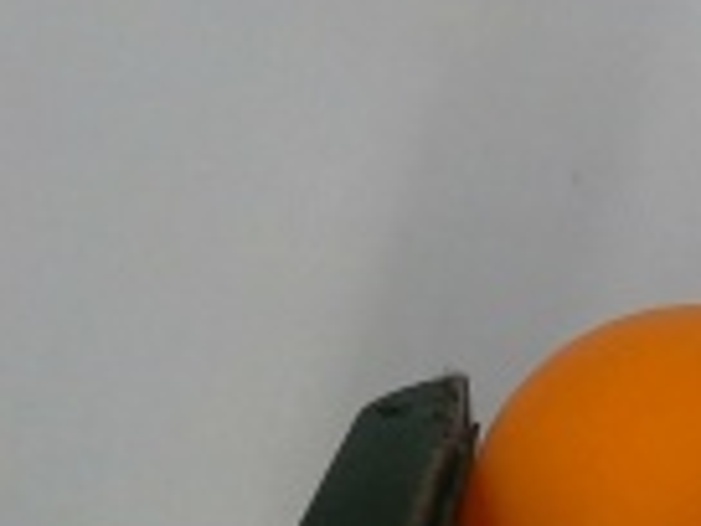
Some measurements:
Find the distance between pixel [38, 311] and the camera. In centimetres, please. 36.4 cm
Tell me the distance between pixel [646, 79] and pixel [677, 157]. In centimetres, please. 2.5 cm
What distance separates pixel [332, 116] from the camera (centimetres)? 33.9 cm
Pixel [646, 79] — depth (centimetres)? 29.9 cm
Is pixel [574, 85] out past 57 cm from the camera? no
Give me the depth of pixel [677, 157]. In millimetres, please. 288 mm
